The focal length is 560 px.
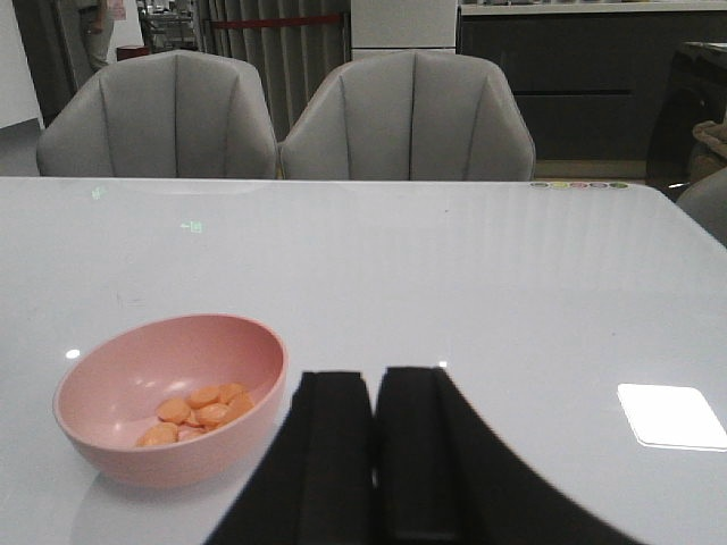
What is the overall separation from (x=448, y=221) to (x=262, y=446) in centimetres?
42.4

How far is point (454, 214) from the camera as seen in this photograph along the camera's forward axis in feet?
2.420

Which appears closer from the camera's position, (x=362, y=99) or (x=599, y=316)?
(x=599, y=316)

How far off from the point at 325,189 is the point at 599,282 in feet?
1.417

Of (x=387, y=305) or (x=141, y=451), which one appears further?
(x=387, y=305)

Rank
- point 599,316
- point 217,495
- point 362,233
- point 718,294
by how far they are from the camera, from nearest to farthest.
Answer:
point 217,495 < point 599,316 < point 718,294 < point 362,233

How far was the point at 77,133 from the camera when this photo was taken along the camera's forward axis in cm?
112.3

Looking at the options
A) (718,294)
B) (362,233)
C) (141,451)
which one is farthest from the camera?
(362,233)

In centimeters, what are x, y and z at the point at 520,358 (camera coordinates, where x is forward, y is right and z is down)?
(44.5, 12.7, 7.8)

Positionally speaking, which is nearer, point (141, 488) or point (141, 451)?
point (141, 451)

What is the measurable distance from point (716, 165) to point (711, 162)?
1.7 cm

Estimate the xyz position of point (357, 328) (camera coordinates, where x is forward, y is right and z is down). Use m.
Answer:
(0.488, -0.003, 0.061)

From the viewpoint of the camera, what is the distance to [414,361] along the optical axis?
0.444 meters

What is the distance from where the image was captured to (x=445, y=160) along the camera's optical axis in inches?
43.69

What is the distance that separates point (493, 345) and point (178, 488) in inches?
10.21

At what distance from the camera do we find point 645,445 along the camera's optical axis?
1.169ft

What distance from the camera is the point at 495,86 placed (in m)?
1.052

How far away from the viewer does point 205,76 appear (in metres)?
1.155

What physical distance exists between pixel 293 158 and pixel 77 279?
0.548m

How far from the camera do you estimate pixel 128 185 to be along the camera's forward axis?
89.1 centimetres

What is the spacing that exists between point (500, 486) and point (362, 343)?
397 millimetres

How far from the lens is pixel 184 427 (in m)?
0.371

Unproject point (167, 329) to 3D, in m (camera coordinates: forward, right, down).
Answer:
(0.401, -0.138, 0.050)
